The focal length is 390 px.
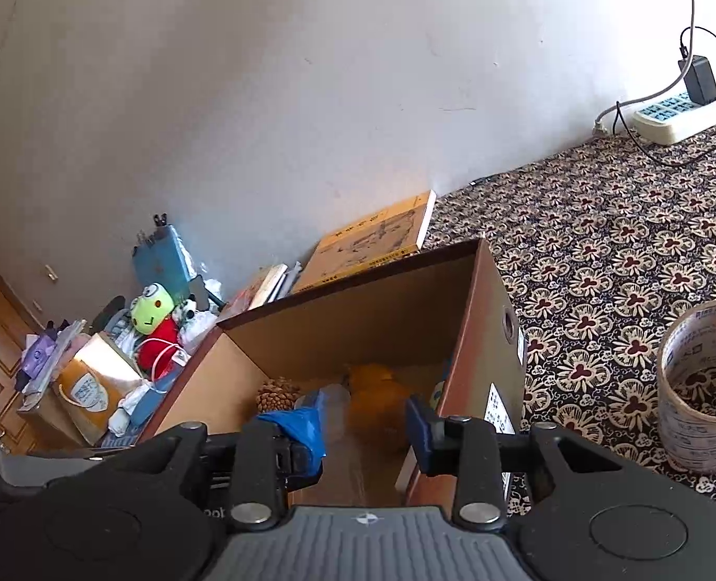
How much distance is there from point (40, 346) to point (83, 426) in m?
0.424

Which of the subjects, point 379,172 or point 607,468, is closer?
point 607,468

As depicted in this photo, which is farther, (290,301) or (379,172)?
(379,172)

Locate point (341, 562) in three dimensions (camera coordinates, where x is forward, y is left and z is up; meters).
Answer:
(0.045, 0.003, -0.038)

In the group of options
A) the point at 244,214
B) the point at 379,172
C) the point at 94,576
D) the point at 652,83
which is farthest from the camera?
the point at 244,214

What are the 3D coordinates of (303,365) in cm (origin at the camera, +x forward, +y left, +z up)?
(41.9, 6.0, -8.2)

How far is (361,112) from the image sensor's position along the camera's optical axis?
1.987ft

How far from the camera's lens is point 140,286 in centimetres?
106.6

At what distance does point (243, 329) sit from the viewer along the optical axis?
414 mm

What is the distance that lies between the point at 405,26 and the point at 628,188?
393 mm

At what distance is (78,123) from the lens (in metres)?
0.779

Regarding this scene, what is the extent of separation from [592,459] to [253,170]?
770 mm

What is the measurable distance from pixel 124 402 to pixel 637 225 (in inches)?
36.84

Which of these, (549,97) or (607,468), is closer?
(607,468)

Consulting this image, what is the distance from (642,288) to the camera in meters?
0.257

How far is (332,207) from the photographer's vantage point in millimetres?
743

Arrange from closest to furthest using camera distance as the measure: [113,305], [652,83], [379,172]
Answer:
[652,83]
[379,172]
[113,305]

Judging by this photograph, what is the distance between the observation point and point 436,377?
324 mm

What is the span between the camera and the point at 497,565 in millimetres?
42

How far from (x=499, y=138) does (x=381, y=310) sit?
40.6cm

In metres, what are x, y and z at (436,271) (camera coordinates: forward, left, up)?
(0.283, -0.058, 0.014)

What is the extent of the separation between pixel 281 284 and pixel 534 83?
0.585m

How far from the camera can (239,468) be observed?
68mm
